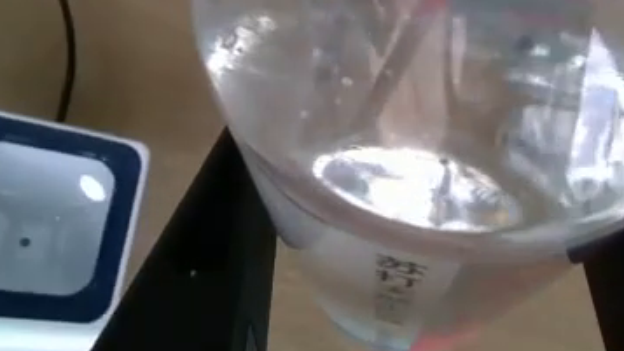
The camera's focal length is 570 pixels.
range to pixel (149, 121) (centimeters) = 39
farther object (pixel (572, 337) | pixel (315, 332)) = pixel (572, 337)
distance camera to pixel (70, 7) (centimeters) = 38
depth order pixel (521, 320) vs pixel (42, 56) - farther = pixel (521, 320)
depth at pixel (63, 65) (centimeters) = 37
